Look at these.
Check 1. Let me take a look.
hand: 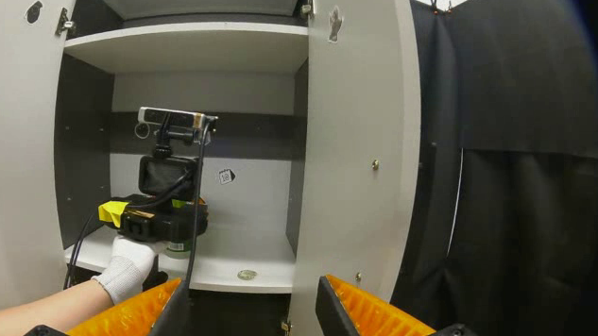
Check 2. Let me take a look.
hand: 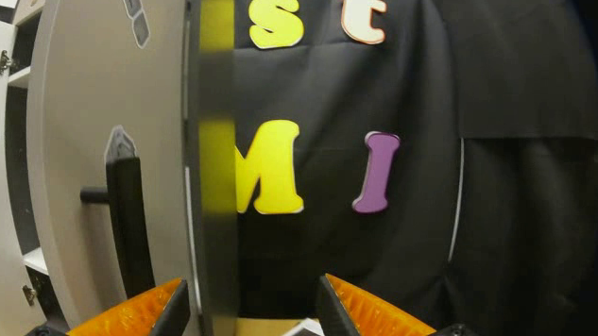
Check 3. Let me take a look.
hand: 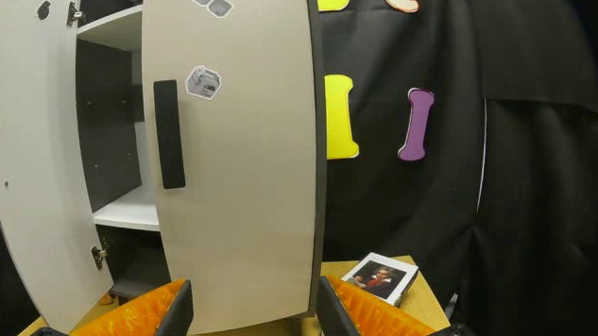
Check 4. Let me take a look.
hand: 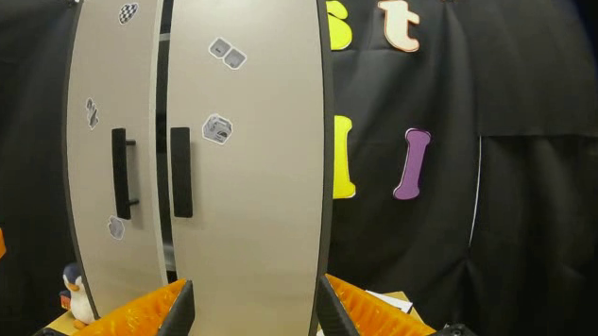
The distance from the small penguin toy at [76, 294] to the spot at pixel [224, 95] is 0.641 m.
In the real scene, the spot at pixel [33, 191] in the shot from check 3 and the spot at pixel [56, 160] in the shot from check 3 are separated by 0.093 m, point to point.
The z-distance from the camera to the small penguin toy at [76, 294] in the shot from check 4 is 0.466 m.
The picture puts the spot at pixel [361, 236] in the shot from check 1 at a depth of 0.236 m.
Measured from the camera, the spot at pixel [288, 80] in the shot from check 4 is 0.411 m away.
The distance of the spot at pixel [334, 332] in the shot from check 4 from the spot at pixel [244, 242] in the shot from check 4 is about 0.332 m.
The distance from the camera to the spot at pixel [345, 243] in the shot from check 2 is 0.941 m.
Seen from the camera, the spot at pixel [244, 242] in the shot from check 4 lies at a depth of 0.420 m.
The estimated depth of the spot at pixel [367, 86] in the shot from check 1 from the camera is 0.238 m.
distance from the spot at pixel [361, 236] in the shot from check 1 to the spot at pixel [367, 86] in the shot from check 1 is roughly 0.147 m
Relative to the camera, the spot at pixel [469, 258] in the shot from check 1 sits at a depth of 0.995 m.
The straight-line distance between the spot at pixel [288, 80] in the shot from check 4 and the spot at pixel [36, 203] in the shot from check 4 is 1.161 m.
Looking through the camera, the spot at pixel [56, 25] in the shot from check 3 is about 0.341 m away.
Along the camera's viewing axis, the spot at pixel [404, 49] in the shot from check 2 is 0.920 m out.
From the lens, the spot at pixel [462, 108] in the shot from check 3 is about 0.993 m away.
